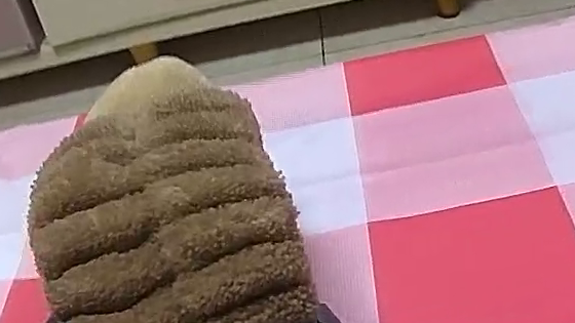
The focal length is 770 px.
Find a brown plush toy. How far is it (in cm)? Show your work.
Pixel: (163, 216)
Edges: (44, 281), (290, 199)
Span in pixels = sqrt((290 - 44)^2 + (281 - 199)^2) = 259 px
True span ≈ 4.4 cm
Depth = focal length * true span / span in pixels = 770 * 4.4 / 259 = 13.1 cm
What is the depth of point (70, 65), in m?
1.431
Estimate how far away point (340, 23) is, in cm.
127.2
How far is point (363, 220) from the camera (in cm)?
19.9
